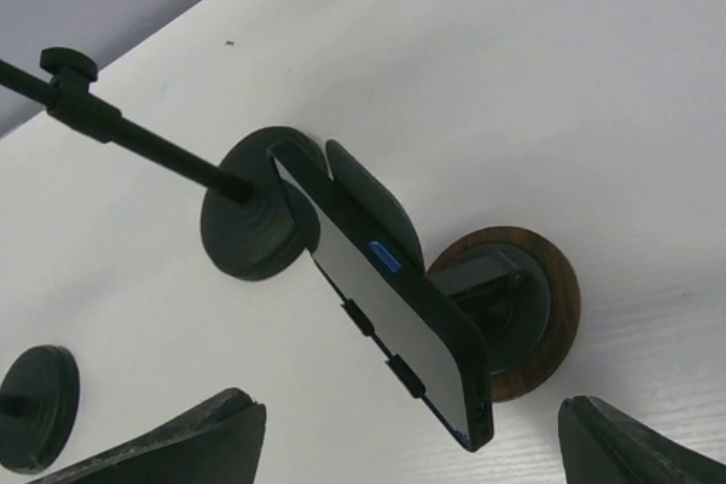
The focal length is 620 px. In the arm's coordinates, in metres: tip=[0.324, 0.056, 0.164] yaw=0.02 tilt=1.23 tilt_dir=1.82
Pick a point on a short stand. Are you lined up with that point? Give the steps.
Short stand: at (501, 272)
Spot straight below the gripper: (600, 458)
Offset right in the image: about -0.034 m
Offset up in the image: about 0.090 m
Image right, in the arm's axes = (cos(yaw), sin(yaw)) = (cos(0.02), sin(0.02)) = (1.000, 0.020)
Image up, in the arm's axes = (-sin(yaw), cos(yaw)) = (-0.020, 1.000)
Move = offset right * image right + offset up * image up = -0.034 * (1.000, 0.020) + 0.090 * (-0.020, 1.000) = (-0.036, 0.089) m
New position = tip + move = (0.324, 0.056) + (-0.036, 0.089) = (0.288, 0.145) m
Distance to move = sqrt((-0.036)^2 + 0.089^2) = 0.096 m
Lined up (within 0.02 m)? 0.096 >= 0.02, so no
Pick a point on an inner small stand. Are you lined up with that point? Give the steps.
Inner small stand: at (249, 232)
Spot straight below the gripper: (600, 458)
Offset right in the image: about -0.221 m
Offset up in the image: about 0.158 m
Image right, in the arm's axes = (cos(yaw), sin(yaw)) = (cos(0.02), sin(0.02)) = (1.000, 0.020)
Image up, in the arm's axes = (-sin(yaw), cos(yaw)) = (-0.020, 1.000)
Move = offset right * image right + offset up * image up = -0.221 * (1.000, 0.020) + 0.158 * (-0.020, 1.000) = (-0.224, 0.154) m
New position = tip + move = (0.324, 0.056) + (-0.224, 0.154) = (0.100, 0.210) m
Distance to move = sqrt((-0.224)^2 + 0.154^2) = 0.272 m
Lined up (within 0.02 m)? 0.272 >= 0.02, so no
